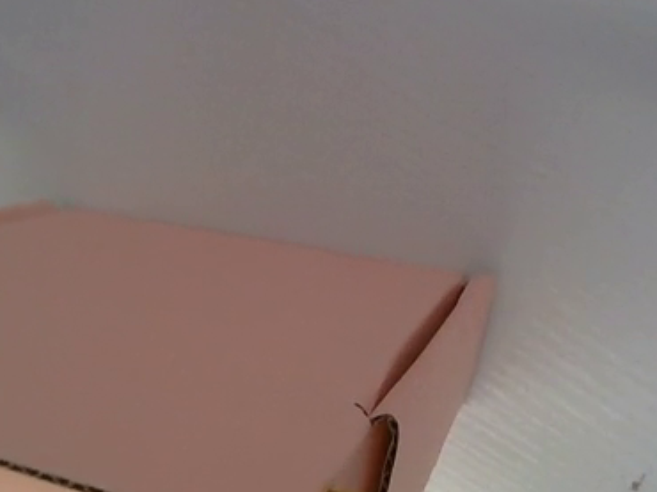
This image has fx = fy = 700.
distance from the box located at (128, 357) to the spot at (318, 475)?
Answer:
~4.9 centimeters
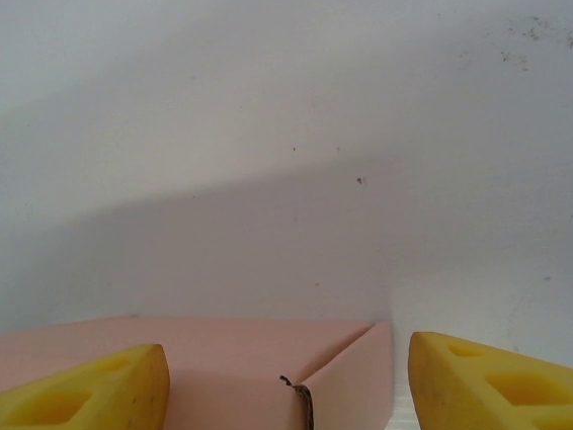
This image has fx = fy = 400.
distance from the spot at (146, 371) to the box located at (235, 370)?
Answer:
~2.6 centimeters
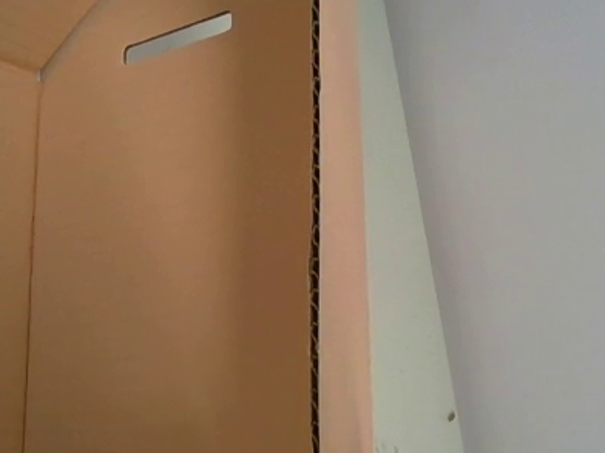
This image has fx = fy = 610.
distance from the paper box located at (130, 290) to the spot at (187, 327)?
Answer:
~2.1 centimeters
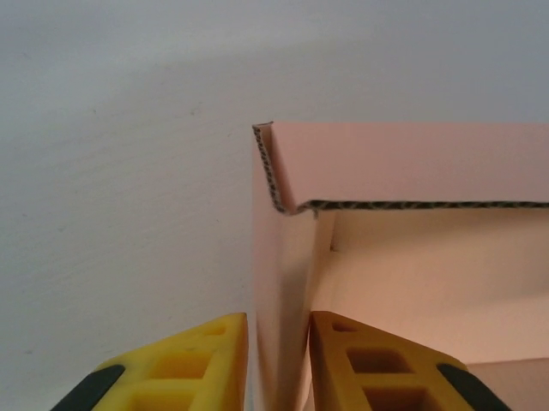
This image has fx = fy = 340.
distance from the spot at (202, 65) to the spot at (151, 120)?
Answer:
~3.0 centimeters
